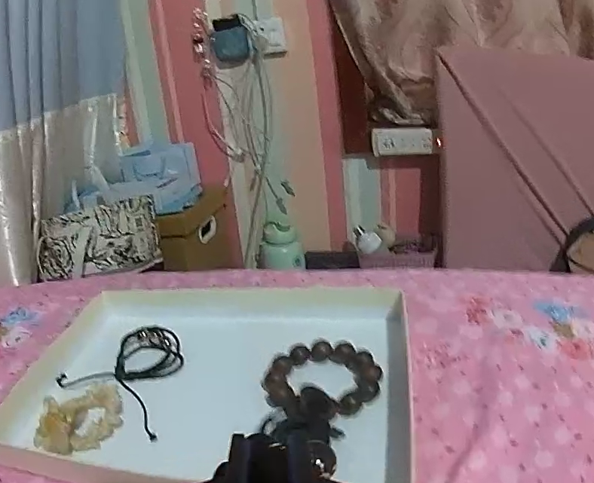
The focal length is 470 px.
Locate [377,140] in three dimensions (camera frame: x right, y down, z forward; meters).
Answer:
(0.189, -0.242, 1.074)

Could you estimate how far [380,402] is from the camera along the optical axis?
1.130 feet

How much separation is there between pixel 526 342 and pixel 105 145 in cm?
112.3

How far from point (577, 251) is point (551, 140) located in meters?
0.256

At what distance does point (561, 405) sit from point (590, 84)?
3.076 ft

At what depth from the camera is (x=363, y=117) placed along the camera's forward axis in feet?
3.610

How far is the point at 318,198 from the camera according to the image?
119.0 cm

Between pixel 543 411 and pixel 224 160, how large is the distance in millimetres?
1019

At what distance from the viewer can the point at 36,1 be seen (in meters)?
0.712

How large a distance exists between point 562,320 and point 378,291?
0.197 m

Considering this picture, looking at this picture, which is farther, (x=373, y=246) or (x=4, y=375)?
(x=373, y=246)

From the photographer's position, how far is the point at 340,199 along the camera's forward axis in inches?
46.72

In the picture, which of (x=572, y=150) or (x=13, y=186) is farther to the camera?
(x=572, y=150)

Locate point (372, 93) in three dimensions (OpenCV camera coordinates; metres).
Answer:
(0.182, -0.360, 1.070)

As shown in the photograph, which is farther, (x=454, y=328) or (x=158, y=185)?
(x=158, y=185)

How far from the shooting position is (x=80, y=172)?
1.061 m

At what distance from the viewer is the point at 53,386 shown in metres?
0.387

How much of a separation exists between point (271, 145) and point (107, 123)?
1.460ft

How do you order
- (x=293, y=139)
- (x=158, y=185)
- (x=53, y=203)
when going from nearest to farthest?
(x=53, y=203)
(x=158, y=185)
(x=293, y=139)

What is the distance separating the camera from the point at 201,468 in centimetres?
29.4

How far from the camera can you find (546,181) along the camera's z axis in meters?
0.954

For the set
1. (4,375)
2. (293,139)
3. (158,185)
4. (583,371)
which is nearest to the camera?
(583,371)

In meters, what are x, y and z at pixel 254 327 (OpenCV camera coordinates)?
(-0.042, 0.086, 0.458)
